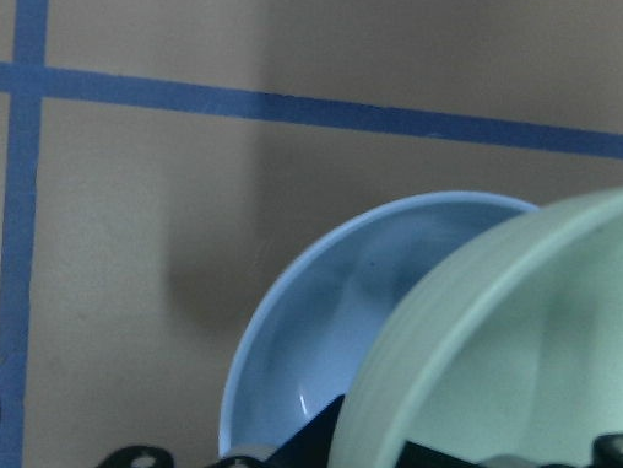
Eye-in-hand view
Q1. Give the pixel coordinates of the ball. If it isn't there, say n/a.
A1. n/a

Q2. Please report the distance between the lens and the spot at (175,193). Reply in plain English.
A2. Depth: 199 mm.

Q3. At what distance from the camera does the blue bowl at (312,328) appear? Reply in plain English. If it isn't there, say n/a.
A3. Looks like 204 mm.

